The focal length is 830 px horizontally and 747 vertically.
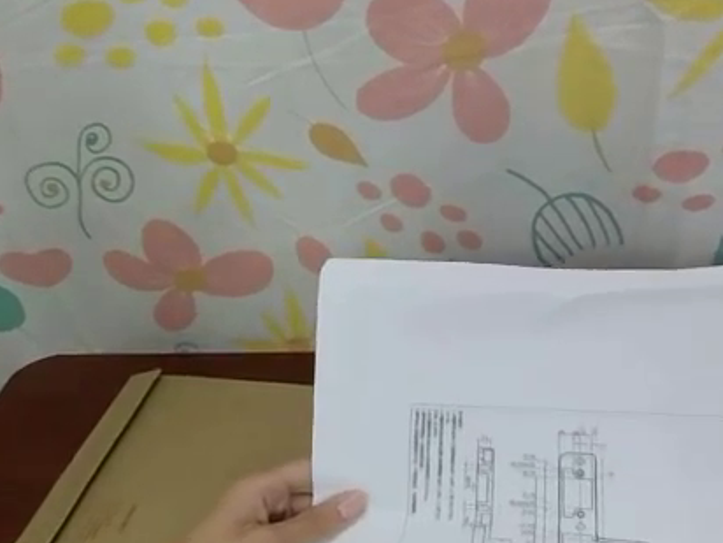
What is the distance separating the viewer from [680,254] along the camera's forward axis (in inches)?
24.82

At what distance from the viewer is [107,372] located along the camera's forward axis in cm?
83.4

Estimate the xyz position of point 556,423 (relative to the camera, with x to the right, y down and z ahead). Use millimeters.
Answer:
(108, 93, 465)

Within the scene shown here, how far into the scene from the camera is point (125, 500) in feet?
2.112

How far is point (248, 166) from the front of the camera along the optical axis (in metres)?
0.623

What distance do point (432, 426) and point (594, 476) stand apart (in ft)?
0.297

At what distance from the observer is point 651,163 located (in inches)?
22.86

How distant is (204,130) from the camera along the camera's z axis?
604mm

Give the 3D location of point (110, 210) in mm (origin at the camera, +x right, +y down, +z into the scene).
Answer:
(-209, -56, 683)

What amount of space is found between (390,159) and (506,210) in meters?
0.102

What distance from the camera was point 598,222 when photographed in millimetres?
648

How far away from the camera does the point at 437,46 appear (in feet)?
1.800

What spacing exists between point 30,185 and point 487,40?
0.385 meters

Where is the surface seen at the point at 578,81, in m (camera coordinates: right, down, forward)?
(0.145, -0.141, 0.563)

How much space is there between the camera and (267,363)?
2.650ft
